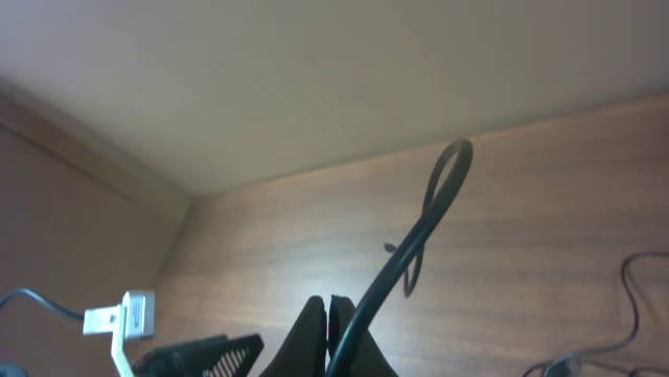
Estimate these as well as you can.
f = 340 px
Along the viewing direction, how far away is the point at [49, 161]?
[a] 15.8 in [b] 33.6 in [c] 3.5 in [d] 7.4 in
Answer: [b]
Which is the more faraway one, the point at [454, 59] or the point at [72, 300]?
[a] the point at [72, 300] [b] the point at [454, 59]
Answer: [a]
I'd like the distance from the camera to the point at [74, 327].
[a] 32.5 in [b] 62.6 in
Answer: [a]
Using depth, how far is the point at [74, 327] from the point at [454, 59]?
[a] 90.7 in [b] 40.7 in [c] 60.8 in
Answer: [b]
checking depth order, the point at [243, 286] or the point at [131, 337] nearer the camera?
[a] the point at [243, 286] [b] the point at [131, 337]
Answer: [b]
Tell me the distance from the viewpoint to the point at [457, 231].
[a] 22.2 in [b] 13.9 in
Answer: [a]
